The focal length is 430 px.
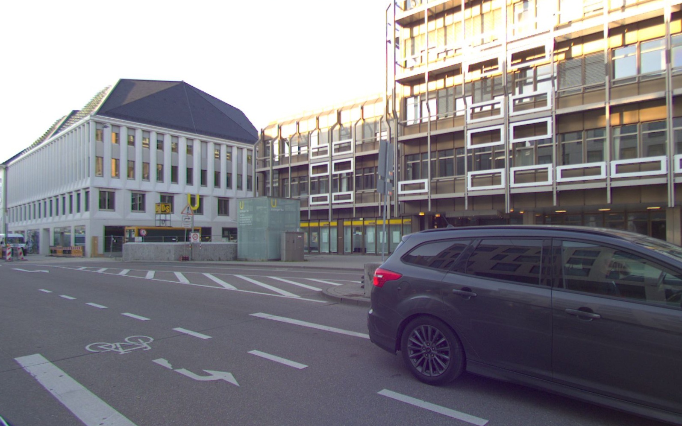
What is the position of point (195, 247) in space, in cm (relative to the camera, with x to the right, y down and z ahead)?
(-938, 218, 2772)

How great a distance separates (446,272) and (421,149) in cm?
2584

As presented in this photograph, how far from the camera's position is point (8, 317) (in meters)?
7.91

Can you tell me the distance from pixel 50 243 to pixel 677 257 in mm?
59531

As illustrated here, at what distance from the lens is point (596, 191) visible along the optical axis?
72.8 feet

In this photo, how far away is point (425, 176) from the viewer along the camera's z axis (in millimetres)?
32064

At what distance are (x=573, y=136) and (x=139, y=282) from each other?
23242 millimetres

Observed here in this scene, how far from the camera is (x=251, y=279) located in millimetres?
14780

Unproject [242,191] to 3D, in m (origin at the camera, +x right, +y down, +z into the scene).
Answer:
(-12.25, -2.57, 53.44)

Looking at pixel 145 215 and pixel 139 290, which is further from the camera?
pixel 145 215

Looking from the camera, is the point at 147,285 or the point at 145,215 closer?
the point at 147,285

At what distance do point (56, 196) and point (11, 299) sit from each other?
45440 mm

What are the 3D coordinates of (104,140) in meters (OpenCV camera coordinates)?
(-23.05, -6.85, 42.41)

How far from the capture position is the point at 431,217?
32.3 metres

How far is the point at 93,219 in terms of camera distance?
4116cm

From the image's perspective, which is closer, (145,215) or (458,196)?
(458,196)

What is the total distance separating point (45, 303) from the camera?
9.60m

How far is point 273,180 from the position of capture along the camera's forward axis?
1684 inches

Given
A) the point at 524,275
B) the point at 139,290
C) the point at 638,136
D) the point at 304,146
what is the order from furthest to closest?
the point at 304,146
the point at 638,136
the point at 139,290
the point at 524,275

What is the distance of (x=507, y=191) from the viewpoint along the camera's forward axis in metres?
24.1

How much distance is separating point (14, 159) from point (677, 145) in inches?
3350

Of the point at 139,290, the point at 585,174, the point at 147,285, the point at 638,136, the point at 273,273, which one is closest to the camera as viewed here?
the point at 139,290

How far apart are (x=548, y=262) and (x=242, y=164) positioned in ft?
172
